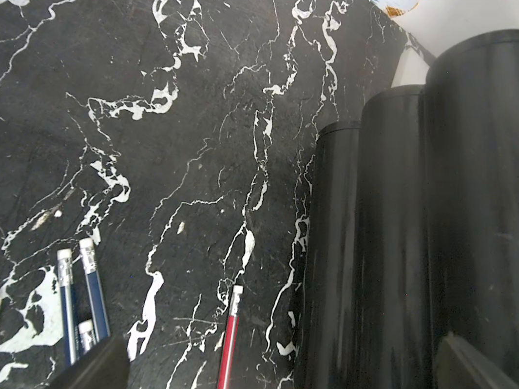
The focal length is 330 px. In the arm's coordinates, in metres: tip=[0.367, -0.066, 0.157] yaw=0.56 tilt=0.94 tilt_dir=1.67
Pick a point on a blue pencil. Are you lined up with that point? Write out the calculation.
Blue pencil: at (87, 254)
Where the gripper would land if lowered straight down: (168, 323)
Offset right in the picture: about -0.052 m
Offset up in the picture: about 0.038 m
Picture right, in the arm's axes = (cos(yaw), sin(yaw)) = (cos(0.56), sin(0.56)) = (0.847, 0.531)
Picture up, in the arm's axes = (-sin(yaw), cos(yaw)) = (-0.531, 0.847)
Move = offset right * picture right + offset up * picture up = -0.052 * (0.847, 0.531) + 0.038 * (-0.531, 0.847) = (-0.064, 0.005) m
Target = tip + move = (0.367, -0.066) + (-0.064, 0.005) = (0.303, -0.061) m
Length of the move = sqrt((-0.064)^2 + 0.005^2) = 0.064 m
Lined up (within 0.02 m)? 0.064 >= 0.02, so no
